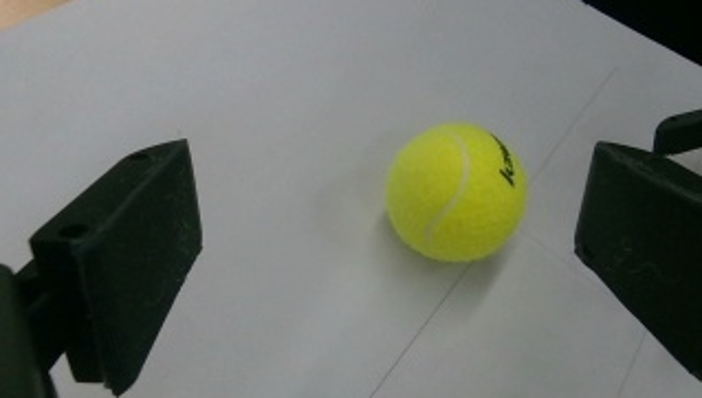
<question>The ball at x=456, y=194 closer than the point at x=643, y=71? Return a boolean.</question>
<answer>true</answer>
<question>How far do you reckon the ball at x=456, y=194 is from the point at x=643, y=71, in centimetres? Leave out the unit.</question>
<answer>26.3</answer>
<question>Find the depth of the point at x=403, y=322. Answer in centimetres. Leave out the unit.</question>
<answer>22.8</answer>
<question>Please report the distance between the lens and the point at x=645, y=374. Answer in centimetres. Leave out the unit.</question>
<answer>23.2</answer>
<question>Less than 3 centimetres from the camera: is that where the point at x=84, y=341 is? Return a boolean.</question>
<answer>false</answer>
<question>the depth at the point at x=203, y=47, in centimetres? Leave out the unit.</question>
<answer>31.0</answer>
